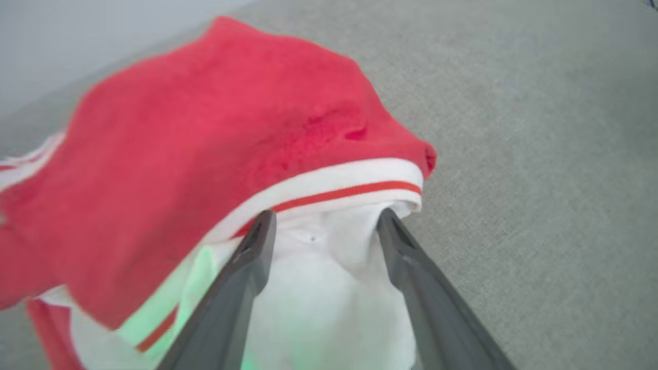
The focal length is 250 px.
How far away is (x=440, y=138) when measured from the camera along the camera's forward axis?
0.185 meters

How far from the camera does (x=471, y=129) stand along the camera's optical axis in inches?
7.46

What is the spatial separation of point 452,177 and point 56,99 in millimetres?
340

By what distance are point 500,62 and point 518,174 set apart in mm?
111

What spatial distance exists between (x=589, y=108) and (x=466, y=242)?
18.0 cm

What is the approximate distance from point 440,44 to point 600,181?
0.169 metres

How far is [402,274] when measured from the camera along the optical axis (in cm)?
7.5

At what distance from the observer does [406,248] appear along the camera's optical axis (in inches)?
3.00

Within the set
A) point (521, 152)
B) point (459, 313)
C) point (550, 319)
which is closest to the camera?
point (459, 313)

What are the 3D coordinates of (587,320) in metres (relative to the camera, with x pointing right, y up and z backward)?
(0.165, -0.091, -0.149)

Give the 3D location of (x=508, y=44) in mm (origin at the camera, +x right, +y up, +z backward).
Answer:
(171, 127, -232)

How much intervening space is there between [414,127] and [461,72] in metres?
0.076

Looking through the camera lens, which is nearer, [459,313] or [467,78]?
[459,313]

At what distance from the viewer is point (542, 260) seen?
0.520 ft

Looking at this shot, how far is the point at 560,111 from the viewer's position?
7.99 inches

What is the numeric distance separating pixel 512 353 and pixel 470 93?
0.182 metres

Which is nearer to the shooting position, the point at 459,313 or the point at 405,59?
the point at 459,313

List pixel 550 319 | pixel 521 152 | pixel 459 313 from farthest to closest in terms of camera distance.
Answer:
pixel 521 152
pixel 550 319
pixel 459 313

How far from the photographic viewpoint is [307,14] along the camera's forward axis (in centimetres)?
25.2

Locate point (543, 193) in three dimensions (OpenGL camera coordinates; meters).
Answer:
(0.153, -0.011, -0.174)

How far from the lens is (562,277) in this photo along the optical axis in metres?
0.156

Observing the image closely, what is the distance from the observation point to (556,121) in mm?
198

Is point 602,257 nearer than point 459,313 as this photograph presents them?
No
